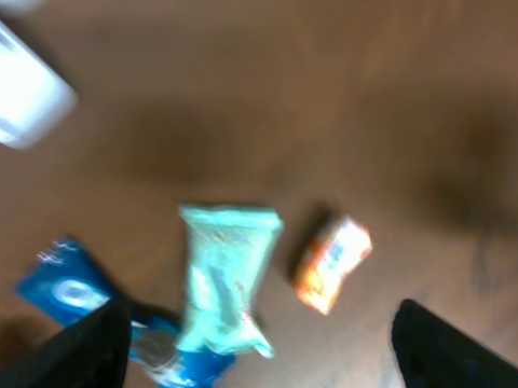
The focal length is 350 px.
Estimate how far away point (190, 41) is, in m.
0.39
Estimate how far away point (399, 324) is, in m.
0.09
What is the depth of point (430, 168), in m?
0.34
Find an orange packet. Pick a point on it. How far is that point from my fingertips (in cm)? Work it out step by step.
Where the fingertips would meet: at (255, 318), depth ≈ 9.5 cm
Orange packet: at (339, 248), depth ≈ 27.9 cm
Ahead = object depth − fingertip depth = 27.9 − 9.5 = 18.4 cm
Right of the fingertips ≈ 6.5 cm
Down from the fingertips ≈ 0.9 cm
Total distance = √(ahead² + right² + down²) = √(18.4² + 6.5² + 0.9²) = 19.5 cm
